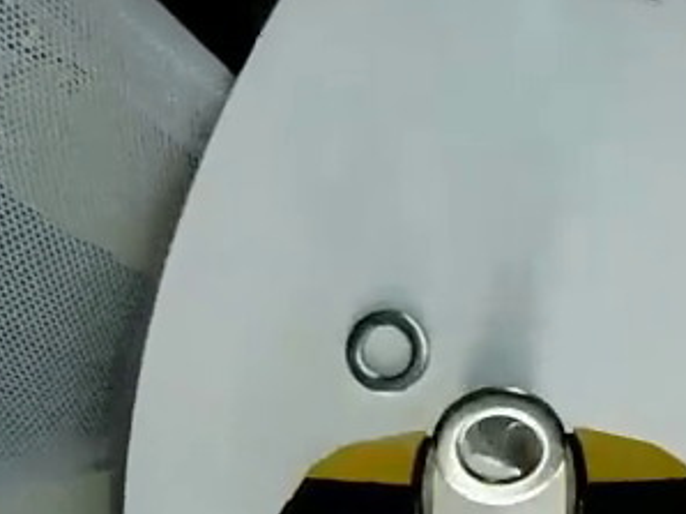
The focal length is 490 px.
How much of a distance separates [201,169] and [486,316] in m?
0.16

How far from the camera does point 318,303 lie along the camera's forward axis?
0.22m

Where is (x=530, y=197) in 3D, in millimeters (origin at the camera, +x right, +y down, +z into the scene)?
(89, -28, 218)

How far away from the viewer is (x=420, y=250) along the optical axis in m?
0.22

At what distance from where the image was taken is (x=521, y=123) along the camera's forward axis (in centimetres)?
22.9

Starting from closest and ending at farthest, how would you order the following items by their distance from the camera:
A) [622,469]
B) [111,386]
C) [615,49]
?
[622,469] → [615,49] → [111,386]

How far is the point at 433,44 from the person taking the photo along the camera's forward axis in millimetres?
249

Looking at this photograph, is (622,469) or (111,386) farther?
(111,386)

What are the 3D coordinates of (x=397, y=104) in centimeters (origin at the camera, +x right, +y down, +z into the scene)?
(2.6, -7.8, 24.3)

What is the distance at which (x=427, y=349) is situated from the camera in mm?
209

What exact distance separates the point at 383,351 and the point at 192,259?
0.11 meters

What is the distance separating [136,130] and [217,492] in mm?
186

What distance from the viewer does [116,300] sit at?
10.26 inches

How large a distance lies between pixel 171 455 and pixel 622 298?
23.1 centimetres

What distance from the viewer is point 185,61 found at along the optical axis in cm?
24.6

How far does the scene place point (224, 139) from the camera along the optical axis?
255mm

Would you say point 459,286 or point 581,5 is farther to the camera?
point 581,5

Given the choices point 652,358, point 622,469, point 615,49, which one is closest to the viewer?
point 622,469

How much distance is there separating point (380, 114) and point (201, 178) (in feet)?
0.33

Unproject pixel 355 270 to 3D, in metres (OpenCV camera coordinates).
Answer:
(0.006, 0.006, 0.225)

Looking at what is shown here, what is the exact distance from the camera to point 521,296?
20.8 cm

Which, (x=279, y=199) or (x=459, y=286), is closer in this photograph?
(x=459, y=286)

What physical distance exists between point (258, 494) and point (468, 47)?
25.3 centimetres
